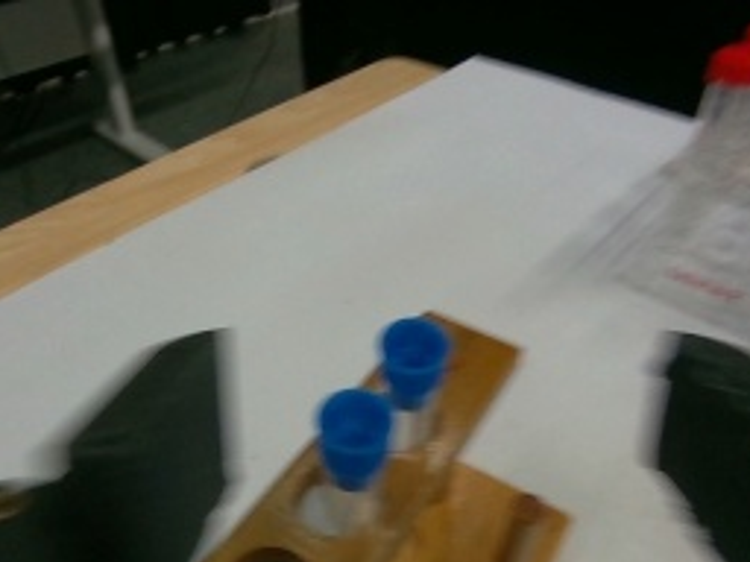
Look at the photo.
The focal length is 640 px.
Width across the blue cap at <355, 434>, please. In cm, please.
1.4 cm.
Guess the length of the blue cap at <355, 434>. In cm, please.
2.2 cm.
